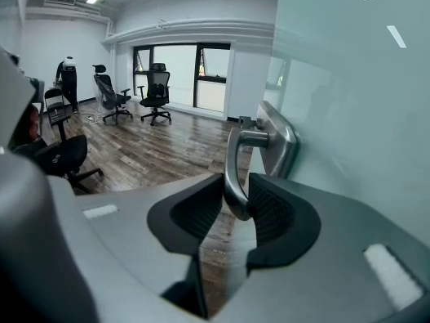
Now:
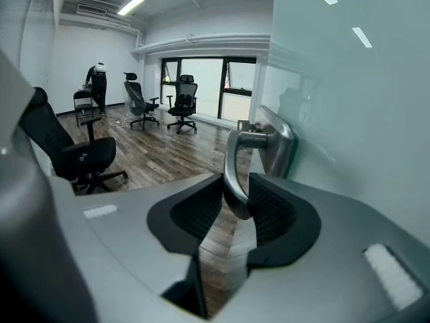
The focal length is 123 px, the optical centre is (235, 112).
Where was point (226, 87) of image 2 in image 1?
[200, 74]
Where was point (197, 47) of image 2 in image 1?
[169, 33]
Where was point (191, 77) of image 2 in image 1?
[163, 65]
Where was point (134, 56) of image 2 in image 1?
[104, 46]
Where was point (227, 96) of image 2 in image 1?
[201, 83]
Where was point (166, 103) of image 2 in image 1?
[138, 94]
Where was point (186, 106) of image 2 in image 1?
[159, 96]
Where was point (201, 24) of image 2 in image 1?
[173, 9]
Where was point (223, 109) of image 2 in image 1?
[199, 98]
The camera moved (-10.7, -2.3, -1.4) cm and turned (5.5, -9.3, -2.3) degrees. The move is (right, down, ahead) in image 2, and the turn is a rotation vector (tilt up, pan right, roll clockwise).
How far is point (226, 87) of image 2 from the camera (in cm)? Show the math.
In image 1: (200, 74)
Lens distortion: small
Without the rotation = (200, 74) rotated by (-5.5, 9.3, 2.3) degrees = (223, 87)
Parallax in x = 223 - 226 = -3 px, too small to triangulate
Depth by eye ~ 313.0 cm
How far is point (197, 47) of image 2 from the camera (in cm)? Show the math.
In image 1: (169, 33)
Lens distortion: too large to triangulate
Depth by eye ~ 289.5 cm
